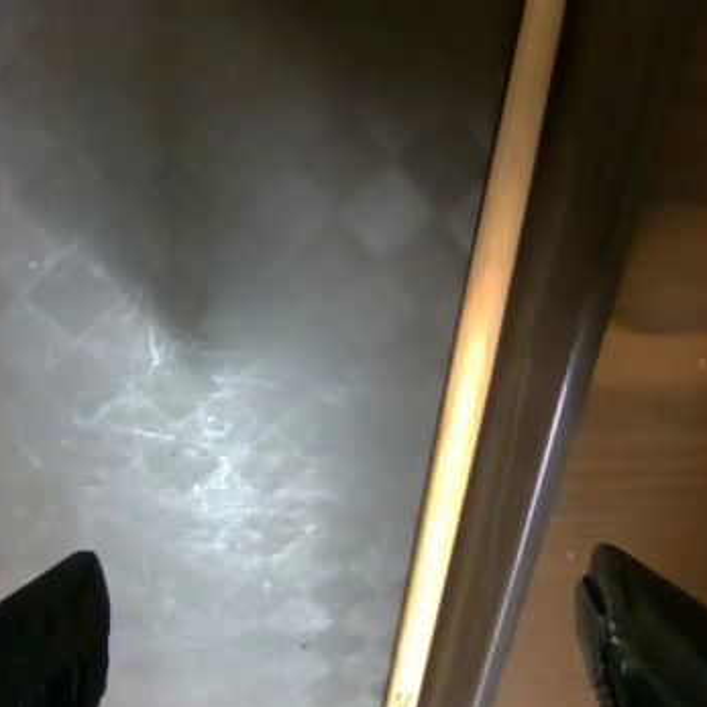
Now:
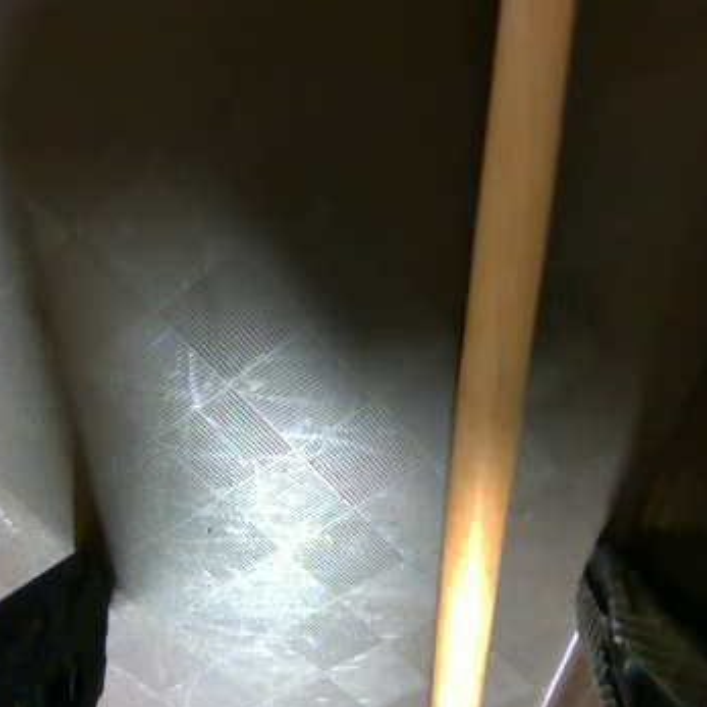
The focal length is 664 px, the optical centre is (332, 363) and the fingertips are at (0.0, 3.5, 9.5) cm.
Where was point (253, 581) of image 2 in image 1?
[207, 490]
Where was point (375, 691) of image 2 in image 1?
[307, 574]
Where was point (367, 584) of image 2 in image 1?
[287, 486]
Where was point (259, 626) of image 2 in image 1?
[215, 525]
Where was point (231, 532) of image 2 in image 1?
[188, 453]
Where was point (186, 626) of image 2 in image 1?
[162, 530]
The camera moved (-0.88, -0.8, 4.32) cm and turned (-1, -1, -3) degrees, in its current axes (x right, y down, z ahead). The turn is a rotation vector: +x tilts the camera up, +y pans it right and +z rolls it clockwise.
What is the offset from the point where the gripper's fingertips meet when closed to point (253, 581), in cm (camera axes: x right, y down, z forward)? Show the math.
Same point in image 1: (207, 490)
Lens distortion: small
Corrected for the turn = (207, 490) rotated by (1, 1, 3) degrees = (213, 471)
Disparity in y = 471 − 581 = -110 px
Pixels from centre = 471 − 363 = 108 px
Depth = (focal length × move down − pixels from centre × move ahead) ÷ disparity = (664 × (-0.8) − 108 × 4.32) ÷ (-110) = (-531.2 − 466.56) ÷ (-110) = -997.76 ÷ (-110) = 9.1 cm
Right of the camera = (x − centre x) × depth ÷ focal length = (253 − 332) × 9.1 ÷ 664 = -1.1 cm
Down from the camera = (y − centre y) × depth ÷ focal length = (581 − 363) × 9.1 ÷ 664 = 3.0 cm
Offset = (right, down, depth) − fingertips = (-1.1, 3.0, 9.1) − (0.0, 3.5, 9.5) = (-1.1, -0.5, -0.4) cm
Between the fingers? yes
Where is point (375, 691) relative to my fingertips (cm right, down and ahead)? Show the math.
Same point in image 1: (307, 574)
Lens distortion: small
Corrected for the turn = (307, 574) rotated by (1, 1, 3) degrees = (308, 560)
Disparity in y = 560 − 691 = -131 px
Pixels from centre = 560 − 363 = 197 px
Depth = (focal length × move down − pixels from centre × move ahead) ÷ disparity = (664 × (-0.8) − 197 × 4.32) ÷ (-131) = (-531.2 − 851.04) ÷ (-131) = -1382.24 ÷ (-131) = 10.6 cm
Right of the camera = (x − centre x) × depth ÷ focal length = (375 − 332) × 10.6 ÷ 664 = 0.7 cm
Down from the camera = (y − centre y) × depth ÷ focal length = (691 − 363) × 10.6 ÷ 664 = 5.2 cm
Offset = (right, down, depth) − fingertips = (0.7, 5.2, 10.6) − (0.0, 3.5, 9.5) = (0.7, 1.7, 1.1) cm
Between the fingers? no
